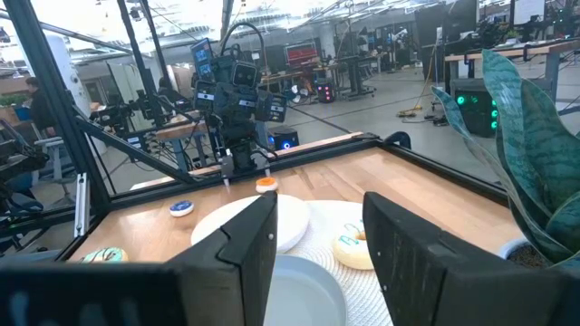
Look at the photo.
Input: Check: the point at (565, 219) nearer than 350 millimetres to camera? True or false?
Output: true
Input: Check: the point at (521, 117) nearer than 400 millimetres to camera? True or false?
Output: true
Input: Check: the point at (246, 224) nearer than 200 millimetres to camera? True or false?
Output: true
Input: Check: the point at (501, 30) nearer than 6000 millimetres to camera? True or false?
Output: true
